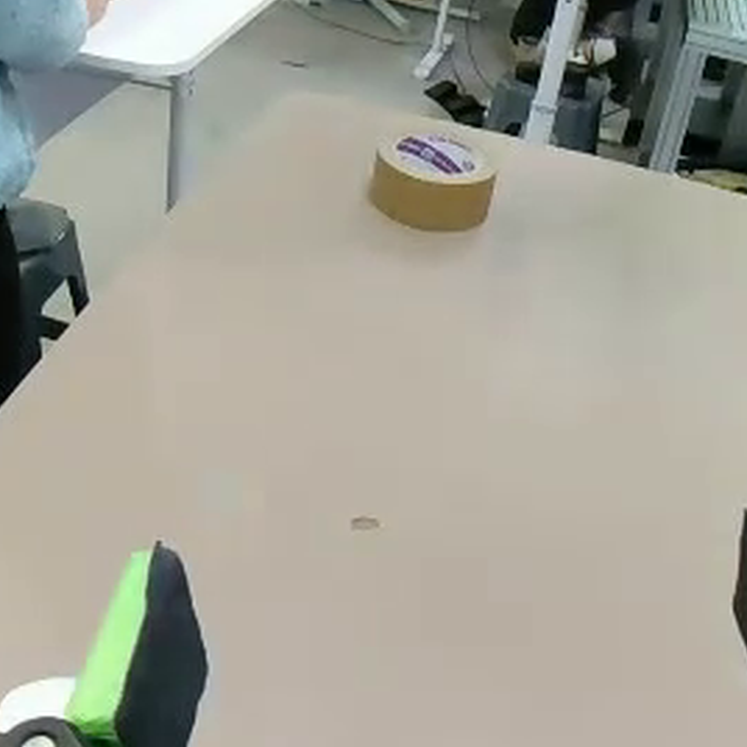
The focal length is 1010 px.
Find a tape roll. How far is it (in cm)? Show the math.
Position in the image: (433, 182)
Endpoints: (373, 168), (492, 198)
Span in pixels = sqrt((492 - 373)^2 + (198 - 168)^2) = 123 px
Actual span: about 10.7 cm
Depth = focal length * actual span / span in pixels = 1010 * 10.7 / 123 = 87.9 cm
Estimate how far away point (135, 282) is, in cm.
74.0
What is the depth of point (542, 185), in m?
0.978
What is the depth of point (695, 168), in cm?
267.0
